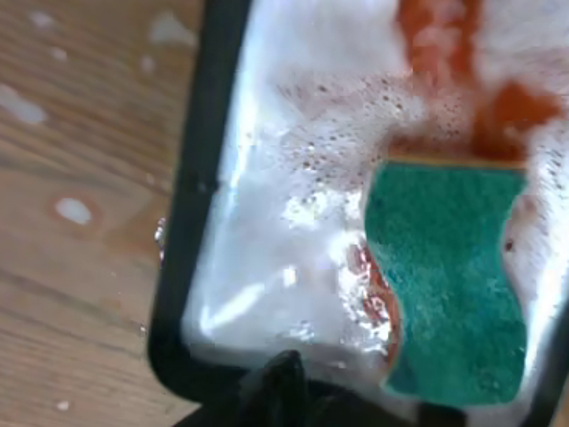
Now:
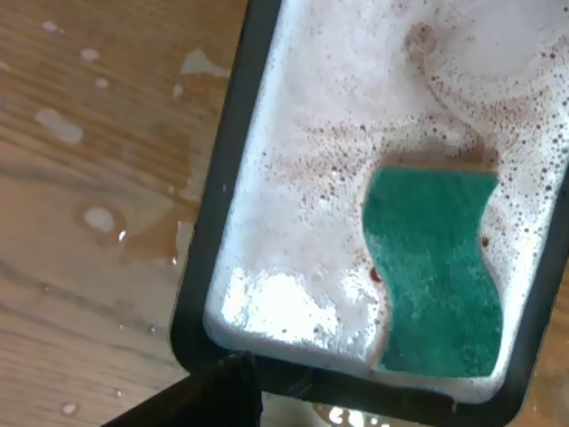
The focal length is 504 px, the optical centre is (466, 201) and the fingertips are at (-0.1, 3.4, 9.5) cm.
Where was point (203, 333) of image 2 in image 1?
[180, 344]
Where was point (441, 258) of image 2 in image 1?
[457, 272]
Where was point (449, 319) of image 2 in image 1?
[465, 340]
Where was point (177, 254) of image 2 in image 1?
[159, 251]
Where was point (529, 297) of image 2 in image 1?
[561, 309]
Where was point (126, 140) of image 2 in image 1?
[93, 121]
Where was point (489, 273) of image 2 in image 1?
[511, 284]
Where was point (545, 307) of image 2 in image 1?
out of view
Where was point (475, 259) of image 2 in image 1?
[495, 270]
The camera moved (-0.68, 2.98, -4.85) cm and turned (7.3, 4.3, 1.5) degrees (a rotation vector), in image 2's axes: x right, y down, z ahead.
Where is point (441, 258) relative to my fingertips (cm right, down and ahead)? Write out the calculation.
Match in image 1: (457, 272)
Lens distortion: small
With the camera's turn undone = (457, 272) rotated by (-7.3, -4.3, -1.5) degrees = (421, 340)
Parallax in y = 340 − 258 = 82 px
Pixels from centre = 340 − 201 = 139 px
Depth = (focal length × move down − pixels from centre × move ahead) ÷ parallax = (504 × 2.98 − 139 × (-4.85)) ÷ 82 = (1501.92 − (-674.15)) ÷ 82 = 2176.07 ÷ 82 = 26.5 cm
Right of the camera = (x − centre x) × depth ÷ focal length = (441 − 466) × 26.5 ÷ 504 = -1.3 cm
Down from the camera = (y − centre y) × depth ÷ focal length = (258 − 201) × 26.5 ÷ 504 = 3.0 cm
Offset = (right, down, depth) − fingertips = (-1.3, 3.0, 26.5) − (-0.1, 3.4, 9.5) = (-1.2, -0.4, 17.0) cm
If I closed now, would that point be between the fingertips? no
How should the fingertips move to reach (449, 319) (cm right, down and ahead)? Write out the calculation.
Match in image 1: (465, 340)
Lens distortion: small
With the camera's turn undone = (465, 340) rotated by (-7.3, -4.3, -1.5) degrees = (431, 413)
Parallax in y = 413 − 319 = 94 px
Pixels from centre = 413 − 201 = 212 px
Depth = (focal length × move down − pixels from centre × move ahead) ÷ parallax = (504 × 2.98 − 212 × (-4.85)) ÷ 94 = (1501.92 − (-1028.2)) ÷ 94 = 2530.12 ÷ 94 = 26.9 cm
Right of the camera = (x − centre x) × depth ÷ focal length = (449 − 466) × 26.9 ÷ 504 = -0.9 cm
Down from the camera = (y − centre y) × depth ÷ focal length = (319 − 201) × 26.9 ÷ 504 = 6.3 cm
Offset = (right, down, depth) − fingertips = (-0.9, 6.3, 26.9) − (-0.1, 3.4, 9.5) = (-0.8, 2.9, 17.4) cm
If I closed now, would that point be between the fingertips? no
